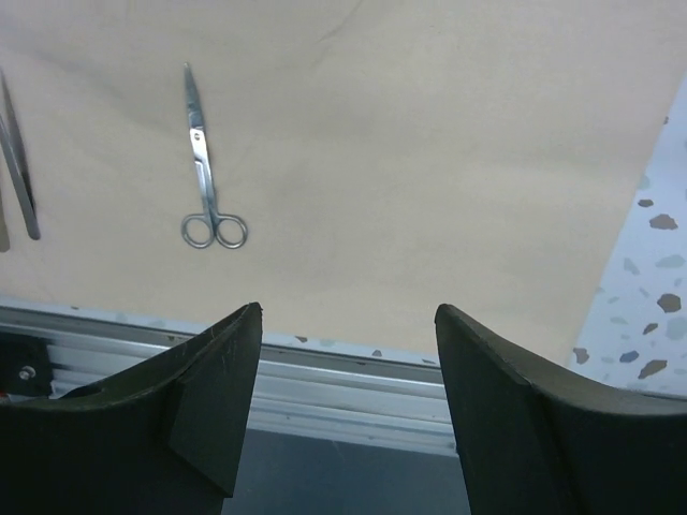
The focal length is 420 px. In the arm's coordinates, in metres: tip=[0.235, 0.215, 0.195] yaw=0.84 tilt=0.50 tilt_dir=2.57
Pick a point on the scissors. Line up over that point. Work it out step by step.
Scissors: pixel (210, 219)
Where the gripper would land: (371, 198)
Error right in the picture: about -0.126 m
Error up in the picture: about -0.019 m
Picture right, in the arm's axes = (cos(yaw), sin(yaw)) = (cos(0.84), sin(0.84)) = (0.667, 0.745)
Picture up, in the arm's axes = (-sin(yaw), cos(yaw)) = (-0.745, 0.667)
Move = error right * picture right + error up * picture up = -0.126 * (0.667, 0.745) + (-0.019) * (-0.745, 0.667) = (-0.070, -0.107) m
New position = tip + move = (0.235, 0.215) + (-0.070, -0.107) = (0.165, 0.108) m
Length of the move = sqrt((-0.070)^2 + (-0.107)^2) = 0.128 m
Already lined up (within 0.02 m)? 0.128 >= 0.02, so no
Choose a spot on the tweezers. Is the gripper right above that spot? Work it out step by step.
Tweezers: pixel (11, 136)
Where the gripper would land: (371, 198)
Error right in the picture: about -0.274 m
Error up in the picture: about 0.043 m
Picture right, in the arm's axes = (cos(yaw), sin(yaw)) = (cos(0.84), sin(0.84)) = (0.667, 0.745)
Picture up, in the arm's axes = (-sin(yaw), cos(yaw)) = (-0.745, 0.667)
Move = error right * picture right + error up * picture up = -0.274 * (0.667, 0.745) + 0.043 * (-0.745, 0.667) = (-0.215, -0.175) m
New position = tip + move = (0.235, 0.215) + (-0.215, -0.175) = (0.020, 0.040) m
Length of the move = sqrt((-0.215)^2 + (-0.175)^2) = 0.277 m
Lined up (within 0.02 m)? 0.277 >= 0.02, so no
